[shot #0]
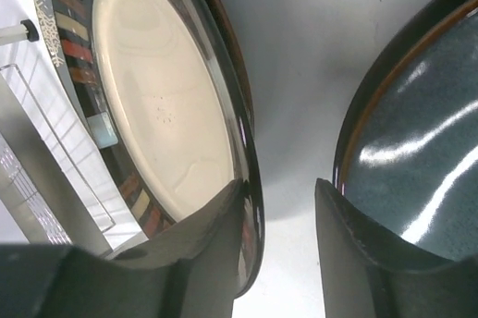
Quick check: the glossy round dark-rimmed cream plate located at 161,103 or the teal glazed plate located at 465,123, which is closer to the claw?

the teal glazed plate

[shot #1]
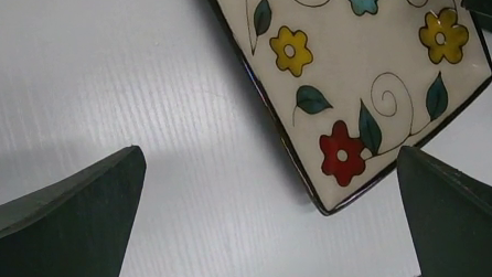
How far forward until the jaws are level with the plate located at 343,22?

16.6 cm

